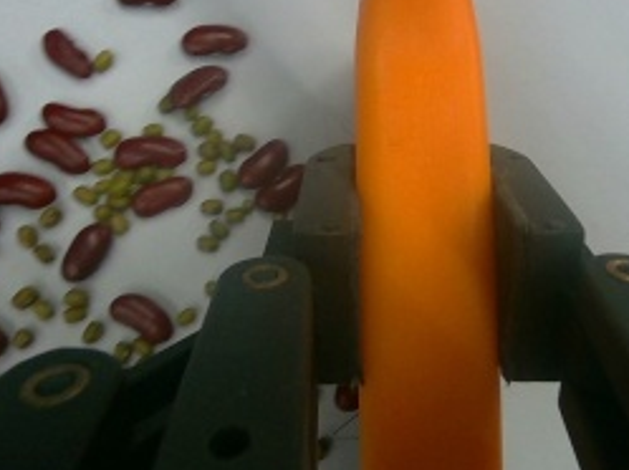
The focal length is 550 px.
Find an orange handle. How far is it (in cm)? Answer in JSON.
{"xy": [430, 380], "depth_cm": 8.0}
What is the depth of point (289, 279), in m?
0.072
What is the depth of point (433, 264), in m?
0.081
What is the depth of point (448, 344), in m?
0.080
